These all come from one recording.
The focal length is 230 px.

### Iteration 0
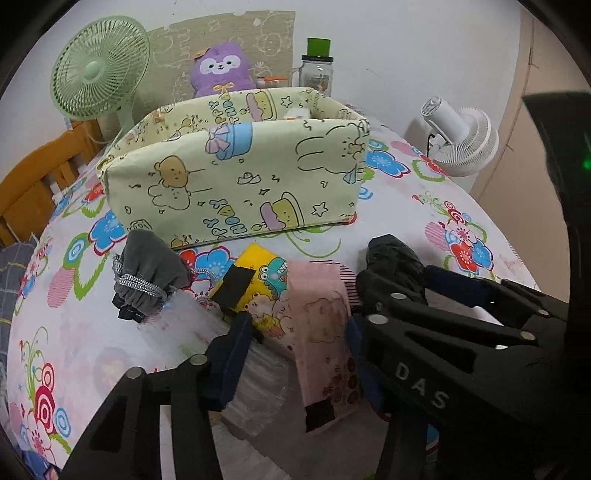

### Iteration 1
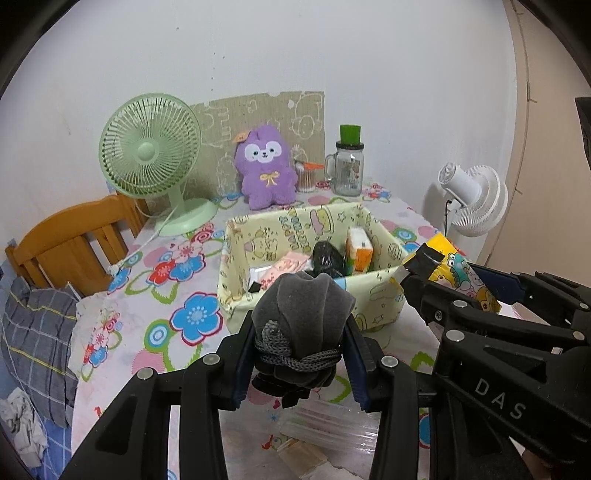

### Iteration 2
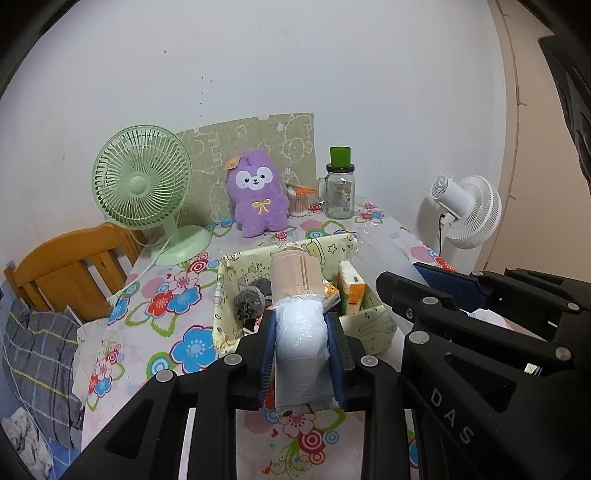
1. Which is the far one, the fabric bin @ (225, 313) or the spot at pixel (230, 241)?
spot at pixel (230, 241)
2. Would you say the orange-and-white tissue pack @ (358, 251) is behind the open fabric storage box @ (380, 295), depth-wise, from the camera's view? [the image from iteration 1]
yes
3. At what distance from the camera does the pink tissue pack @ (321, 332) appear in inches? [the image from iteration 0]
4.2
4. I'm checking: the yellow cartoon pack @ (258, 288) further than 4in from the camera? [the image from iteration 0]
yes
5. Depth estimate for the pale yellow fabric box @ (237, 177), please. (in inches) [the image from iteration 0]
5.4
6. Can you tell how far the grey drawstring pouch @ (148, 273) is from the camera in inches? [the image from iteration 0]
5.1
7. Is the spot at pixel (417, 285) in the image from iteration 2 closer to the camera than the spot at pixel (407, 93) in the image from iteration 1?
yes
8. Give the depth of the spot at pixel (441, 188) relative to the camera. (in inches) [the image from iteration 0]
10.5
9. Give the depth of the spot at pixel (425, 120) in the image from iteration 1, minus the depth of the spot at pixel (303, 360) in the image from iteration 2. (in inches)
20.0
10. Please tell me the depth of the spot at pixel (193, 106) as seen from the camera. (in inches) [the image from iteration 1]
17.8
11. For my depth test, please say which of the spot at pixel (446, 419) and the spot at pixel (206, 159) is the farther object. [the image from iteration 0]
spot at pixel (206, 159)
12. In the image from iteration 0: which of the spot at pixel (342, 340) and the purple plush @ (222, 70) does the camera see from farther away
purple plush @ (222, 70)
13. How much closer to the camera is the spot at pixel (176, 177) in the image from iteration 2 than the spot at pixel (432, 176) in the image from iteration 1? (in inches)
14.9
